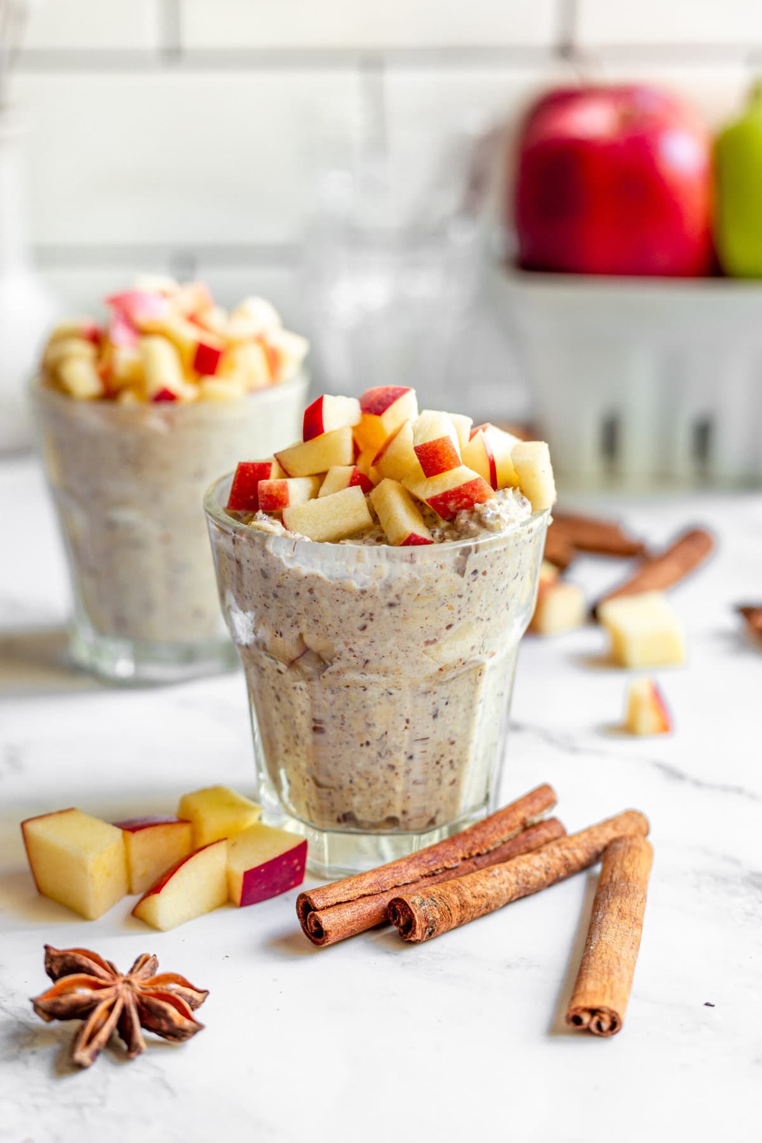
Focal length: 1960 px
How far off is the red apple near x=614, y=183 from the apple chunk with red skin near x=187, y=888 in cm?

It's about 35.1 cm.

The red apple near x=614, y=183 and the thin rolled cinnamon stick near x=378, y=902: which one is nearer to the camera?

The thin rolled cinnamon stick is closer.

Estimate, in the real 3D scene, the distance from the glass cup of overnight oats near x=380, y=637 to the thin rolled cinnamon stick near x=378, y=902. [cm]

I get 6.1 cm.

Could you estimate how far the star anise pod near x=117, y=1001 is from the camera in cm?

Approximately 41.8 cm.

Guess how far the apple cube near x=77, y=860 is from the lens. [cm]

It's 45.5 cm away.

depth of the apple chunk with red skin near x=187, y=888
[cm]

About 45.6 cm from the camera.

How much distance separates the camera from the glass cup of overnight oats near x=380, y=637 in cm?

44.9 cm, roughly.

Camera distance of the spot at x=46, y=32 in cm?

The spot at x=46, y=32 sits about 77.1 cm away.

